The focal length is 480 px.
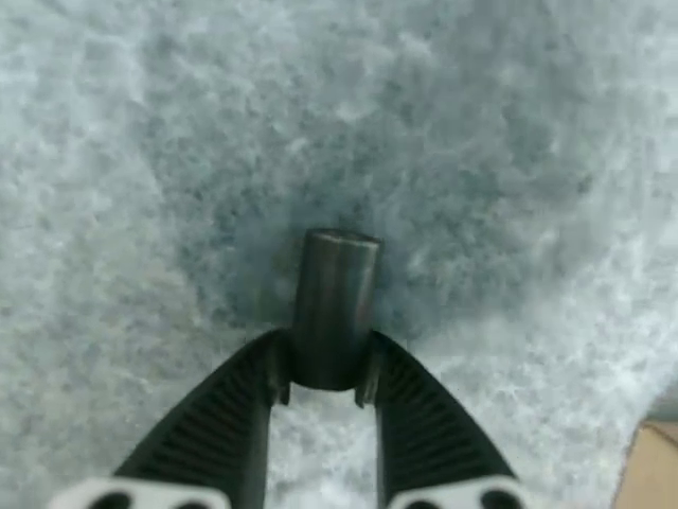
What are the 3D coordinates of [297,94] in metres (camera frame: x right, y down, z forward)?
(-0.014, -0.040, 0.119)

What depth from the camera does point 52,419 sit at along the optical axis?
0.123 metres

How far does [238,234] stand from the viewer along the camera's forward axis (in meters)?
0.124

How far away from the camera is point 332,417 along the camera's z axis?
140 mm

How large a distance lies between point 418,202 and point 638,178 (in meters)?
0.068

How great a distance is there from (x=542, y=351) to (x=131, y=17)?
14.4cm

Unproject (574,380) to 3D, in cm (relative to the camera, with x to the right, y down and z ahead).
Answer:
(7.1, 4.0, 15.4)

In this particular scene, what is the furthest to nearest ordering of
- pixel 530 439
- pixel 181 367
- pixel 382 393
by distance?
pixel 530 439
pixel 181 367
pixel 382 393

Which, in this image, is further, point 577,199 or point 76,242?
point 577,199

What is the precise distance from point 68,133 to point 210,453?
0.079 m

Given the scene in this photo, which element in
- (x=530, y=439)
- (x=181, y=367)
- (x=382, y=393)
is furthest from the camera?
(x=530, y=439)

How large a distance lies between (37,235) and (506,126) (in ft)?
0.400

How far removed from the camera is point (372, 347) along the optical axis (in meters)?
0.118

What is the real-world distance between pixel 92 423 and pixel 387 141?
107mm

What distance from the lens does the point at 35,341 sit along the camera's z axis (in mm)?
118

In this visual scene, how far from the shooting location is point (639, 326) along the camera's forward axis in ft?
0.509

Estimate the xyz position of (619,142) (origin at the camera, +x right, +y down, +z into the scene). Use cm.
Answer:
(7.7, -3.2, 13.9)

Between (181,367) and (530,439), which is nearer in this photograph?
(181,367)

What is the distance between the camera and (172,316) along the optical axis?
125 millimetres

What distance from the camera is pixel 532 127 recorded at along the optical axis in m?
0.133

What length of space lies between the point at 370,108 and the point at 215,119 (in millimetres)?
39

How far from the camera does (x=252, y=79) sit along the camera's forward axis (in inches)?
4.57
